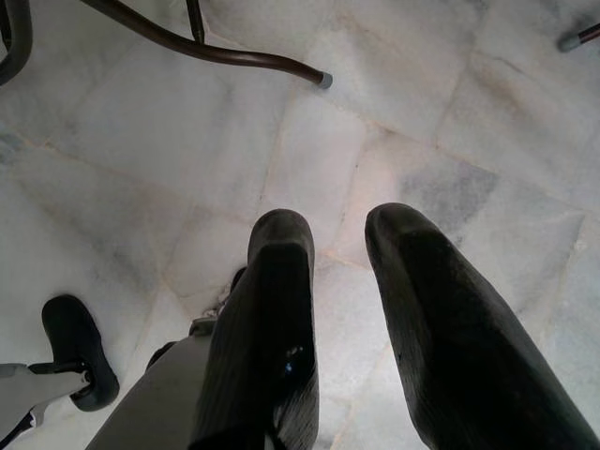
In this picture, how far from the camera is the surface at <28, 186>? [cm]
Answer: Approximately 63.3 cm.
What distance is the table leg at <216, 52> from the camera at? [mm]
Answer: Roughly 510 mm from the viewpoint.
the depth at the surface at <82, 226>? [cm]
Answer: Depth: 63.6 cm.
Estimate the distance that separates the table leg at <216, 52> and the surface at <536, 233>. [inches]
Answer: ~25.0 in
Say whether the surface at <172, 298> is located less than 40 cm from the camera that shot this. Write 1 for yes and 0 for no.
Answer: 0
